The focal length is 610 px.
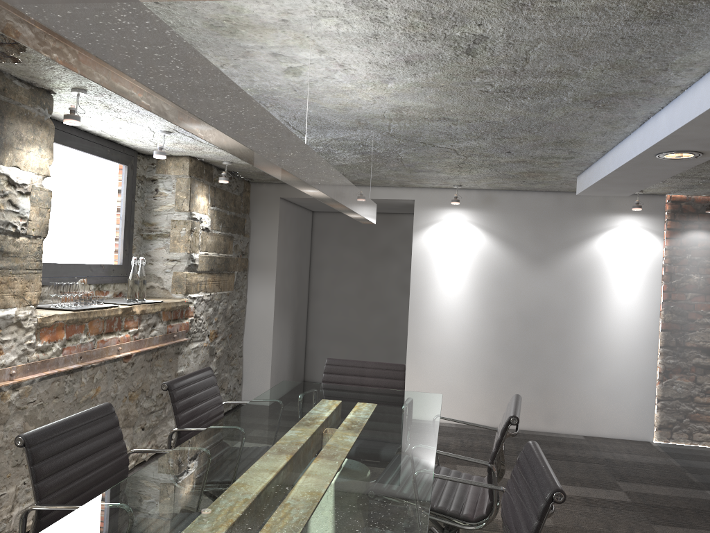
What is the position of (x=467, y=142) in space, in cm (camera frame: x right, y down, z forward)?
(66, -73, 363)

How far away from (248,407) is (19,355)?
1093mm

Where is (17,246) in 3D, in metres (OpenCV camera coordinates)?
(-1.55, -0.09, 2.82)

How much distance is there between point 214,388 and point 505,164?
8.19ft

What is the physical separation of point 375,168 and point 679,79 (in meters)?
2.65

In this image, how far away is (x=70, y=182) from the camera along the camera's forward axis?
3.80 metres

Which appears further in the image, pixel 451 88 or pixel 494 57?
pixel 451 88

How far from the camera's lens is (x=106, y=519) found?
1.56 metres

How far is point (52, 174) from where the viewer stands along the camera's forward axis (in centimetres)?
363

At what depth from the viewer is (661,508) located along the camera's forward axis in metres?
3.78

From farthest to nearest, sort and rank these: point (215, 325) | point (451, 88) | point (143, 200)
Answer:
point (215, 325)
point (143, 200)
point (451, 88)

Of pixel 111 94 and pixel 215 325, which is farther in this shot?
pixel 215 325

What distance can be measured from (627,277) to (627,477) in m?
1.81

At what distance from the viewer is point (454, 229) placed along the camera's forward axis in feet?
18.5

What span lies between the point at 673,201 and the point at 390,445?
3.97 m

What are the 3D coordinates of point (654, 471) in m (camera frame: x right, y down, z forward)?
(2.20, 1.50, 4.51)

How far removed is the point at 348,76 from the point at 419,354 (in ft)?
11.8

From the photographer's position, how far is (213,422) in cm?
300

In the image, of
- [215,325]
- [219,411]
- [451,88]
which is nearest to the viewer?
[451,88]

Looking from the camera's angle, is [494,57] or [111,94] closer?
[494,57]

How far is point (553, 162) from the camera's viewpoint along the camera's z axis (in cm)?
413

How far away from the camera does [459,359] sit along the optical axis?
562 centimetres

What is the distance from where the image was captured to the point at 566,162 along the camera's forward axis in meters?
4.11
